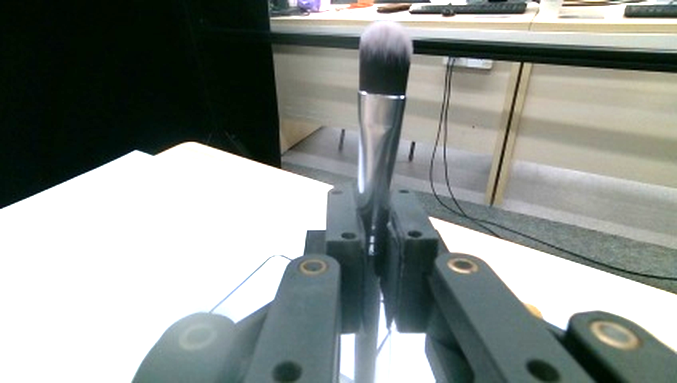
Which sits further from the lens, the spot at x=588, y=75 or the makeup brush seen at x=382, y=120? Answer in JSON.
{"estimate": "spot at x=588, y=75"}
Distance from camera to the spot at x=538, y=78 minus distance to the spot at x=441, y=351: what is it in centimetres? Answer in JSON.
{"estimate_cm": 110.3}
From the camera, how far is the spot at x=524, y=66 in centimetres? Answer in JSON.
{"estimate_cm": 116.8}
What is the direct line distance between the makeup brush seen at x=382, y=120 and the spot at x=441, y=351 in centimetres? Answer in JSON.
{"estimate_cm": 5.1}
